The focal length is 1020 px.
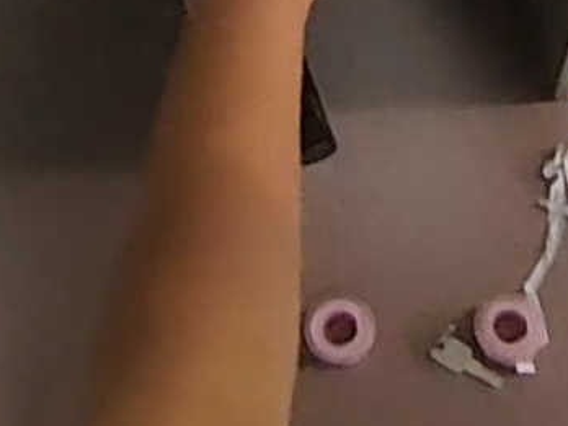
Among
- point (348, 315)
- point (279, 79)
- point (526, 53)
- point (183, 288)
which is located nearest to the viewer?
point (183, 288)

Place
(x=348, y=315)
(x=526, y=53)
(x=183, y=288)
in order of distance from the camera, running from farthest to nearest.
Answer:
(x=526, y=53) > (x=348, y=315) > (x=183, y=288)

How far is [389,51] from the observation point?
0.882 metres

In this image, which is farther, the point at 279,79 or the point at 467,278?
the point at 467,278

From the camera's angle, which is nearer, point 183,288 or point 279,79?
point 183,288

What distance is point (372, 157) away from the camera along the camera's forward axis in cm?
82.6

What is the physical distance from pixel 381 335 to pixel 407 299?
0.032 meters

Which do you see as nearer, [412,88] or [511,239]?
[511,239]

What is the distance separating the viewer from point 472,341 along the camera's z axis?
73.4cm

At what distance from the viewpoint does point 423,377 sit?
0.740 meters

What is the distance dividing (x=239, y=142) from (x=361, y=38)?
19.11 inches

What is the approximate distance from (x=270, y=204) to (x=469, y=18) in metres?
0.518

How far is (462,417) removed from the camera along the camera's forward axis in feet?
2.417

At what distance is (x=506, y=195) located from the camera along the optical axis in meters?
0.779

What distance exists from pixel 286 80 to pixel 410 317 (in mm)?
344

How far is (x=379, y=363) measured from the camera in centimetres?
73.9

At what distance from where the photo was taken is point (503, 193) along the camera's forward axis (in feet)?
2.556

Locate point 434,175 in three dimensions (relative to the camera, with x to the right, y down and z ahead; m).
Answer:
(0.120, -0.030, 0.802)

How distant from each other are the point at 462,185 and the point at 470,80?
12.8 centimetres

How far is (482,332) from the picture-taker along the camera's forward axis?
72.6 cm

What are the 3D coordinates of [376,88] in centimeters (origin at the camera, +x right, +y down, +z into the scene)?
(8.1, -10.9, 88.2)

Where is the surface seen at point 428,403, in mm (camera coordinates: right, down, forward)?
(105, 137, 738)

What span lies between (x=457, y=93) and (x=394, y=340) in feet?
0.811
